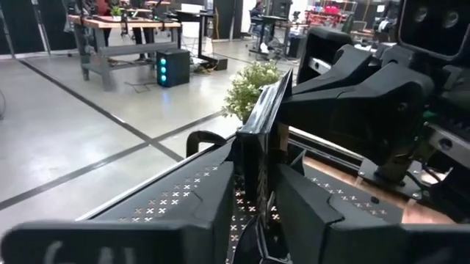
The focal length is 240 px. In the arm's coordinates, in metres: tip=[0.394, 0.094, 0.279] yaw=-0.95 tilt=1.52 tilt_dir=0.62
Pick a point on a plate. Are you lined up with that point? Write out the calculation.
Plate: at (256, 158)
Spot straight below the gripper: (258, 175)
Offset right in the picture ~ -0.003 m
Offset up in the picture ~ -0.005 m (measured parallel to the ground, though from here the point appears above the landing spot)
Picture right, in the arm's axes = (cos(yaw), sin(yaw)) = (cos(-0.95), sin(-0.95)) = (0.582, -0.813)
Picture up, in the arm's axes = (-sin(yaw), cos(yaw)) = (0.813, 0.582)
Move = offset right * picture right + offset up * picture up = -0.003 * (0.582, -0.813) + (-0.005) * (0.813, 0.582) = (-0.006, 0.000) m
New position = tip + move = (0.394, 0.094) + (-0.006, 0.000) = (0.388, 0.094) m
Length of the move = sqrt((-0.006)**2 + 0.000**2) = 0.006 m
Lined up (within 0.02 m)? 0.006 < 0.02, so yes
